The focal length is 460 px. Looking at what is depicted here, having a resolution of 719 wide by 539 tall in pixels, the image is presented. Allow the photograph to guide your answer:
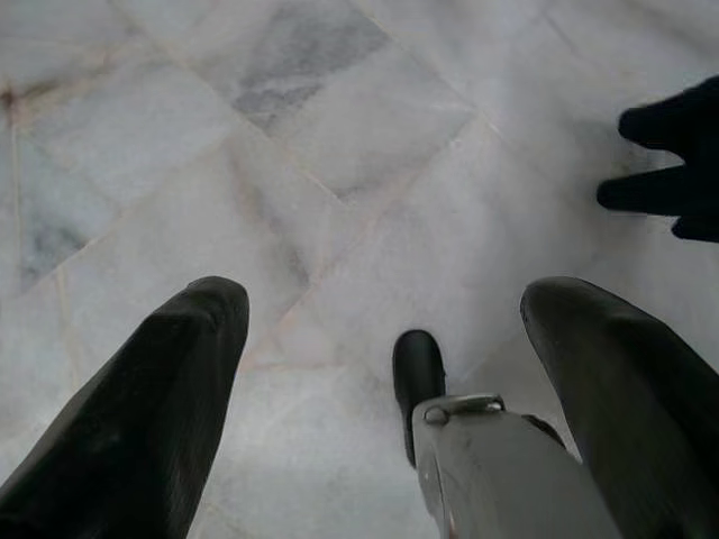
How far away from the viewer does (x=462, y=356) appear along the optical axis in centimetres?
65.0

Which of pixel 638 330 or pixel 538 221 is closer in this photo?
pixel 638 330

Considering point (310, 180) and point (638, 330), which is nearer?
point (638, 330)

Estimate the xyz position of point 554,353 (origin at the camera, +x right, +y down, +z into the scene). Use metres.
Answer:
(0.038, 0.017, 0.090)

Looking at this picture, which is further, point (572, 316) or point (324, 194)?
point (324, 194)

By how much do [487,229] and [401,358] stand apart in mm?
229

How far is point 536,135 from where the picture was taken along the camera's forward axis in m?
0.690

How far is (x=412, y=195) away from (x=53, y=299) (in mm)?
546

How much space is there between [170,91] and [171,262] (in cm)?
26.3

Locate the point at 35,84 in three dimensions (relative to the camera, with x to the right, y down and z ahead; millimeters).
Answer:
(-505, -282, 692)

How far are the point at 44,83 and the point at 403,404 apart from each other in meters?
0.724

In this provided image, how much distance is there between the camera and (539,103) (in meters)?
0.695

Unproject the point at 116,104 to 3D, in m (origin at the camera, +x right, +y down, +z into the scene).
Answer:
(-0.379, -0.250, 0.688)

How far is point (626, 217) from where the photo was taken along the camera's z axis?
684mm

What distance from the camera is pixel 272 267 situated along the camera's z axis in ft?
2.170

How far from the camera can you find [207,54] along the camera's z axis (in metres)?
0.695

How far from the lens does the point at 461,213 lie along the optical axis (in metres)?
0.675

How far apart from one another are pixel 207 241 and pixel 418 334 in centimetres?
33.6

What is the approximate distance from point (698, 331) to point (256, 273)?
657 mm

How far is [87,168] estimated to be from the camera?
0.678m

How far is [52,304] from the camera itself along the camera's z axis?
65.4 centimetres
